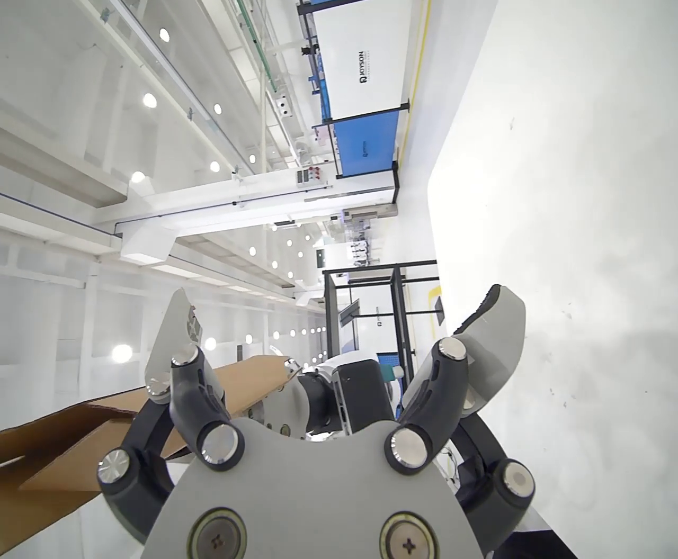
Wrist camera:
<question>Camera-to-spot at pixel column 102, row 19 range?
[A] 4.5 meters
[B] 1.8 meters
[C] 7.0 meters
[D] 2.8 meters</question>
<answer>D</answer>
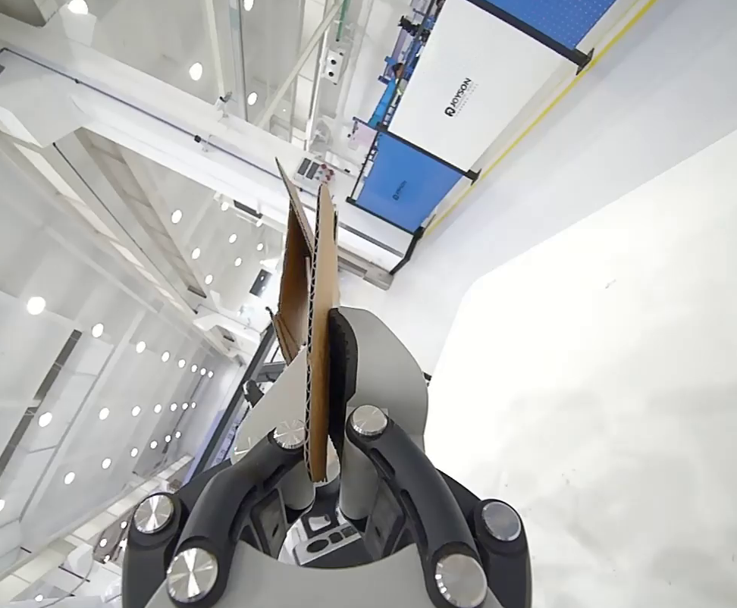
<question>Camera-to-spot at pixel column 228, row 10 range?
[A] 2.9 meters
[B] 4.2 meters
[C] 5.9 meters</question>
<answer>B</answer>
